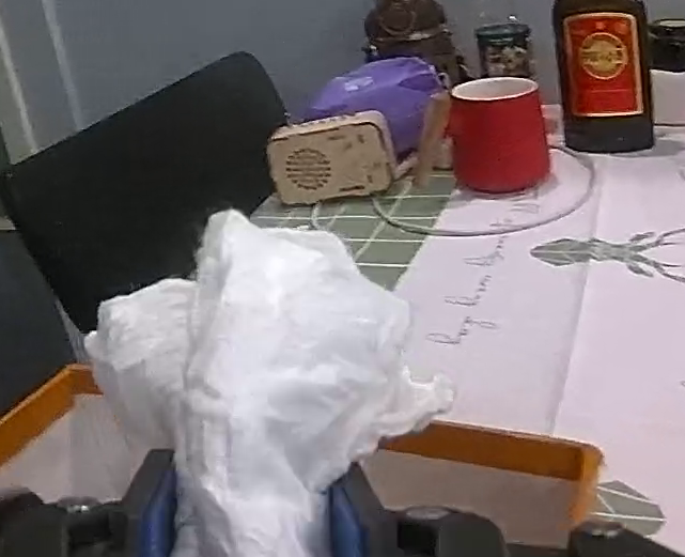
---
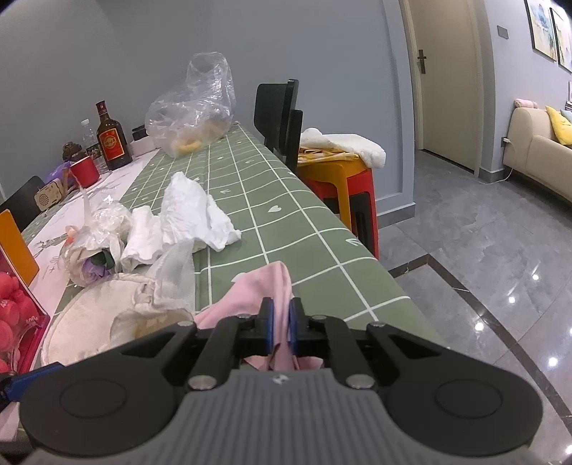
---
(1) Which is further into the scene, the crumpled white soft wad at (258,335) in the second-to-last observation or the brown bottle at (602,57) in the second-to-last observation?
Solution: the brown bottle
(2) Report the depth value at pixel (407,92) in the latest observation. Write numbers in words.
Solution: one hundred twelve centimetres
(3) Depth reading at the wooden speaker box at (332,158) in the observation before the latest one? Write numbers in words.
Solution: seventy-four centimetres
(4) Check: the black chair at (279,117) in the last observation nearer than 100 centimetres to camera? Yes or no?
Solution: yes
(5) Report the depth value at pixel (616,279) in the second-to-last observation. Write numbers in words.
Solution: fifty-four centimetres
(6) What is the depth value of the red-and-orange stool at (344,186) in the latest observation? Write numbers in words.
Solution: eighty-eight centimetres
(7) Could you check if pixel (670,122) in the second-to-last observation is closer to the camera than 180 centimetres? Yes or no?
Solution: yes
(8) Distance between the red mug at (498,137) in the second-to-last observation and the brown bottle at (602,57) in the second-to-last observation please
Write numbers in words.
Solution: fifteen centimetres
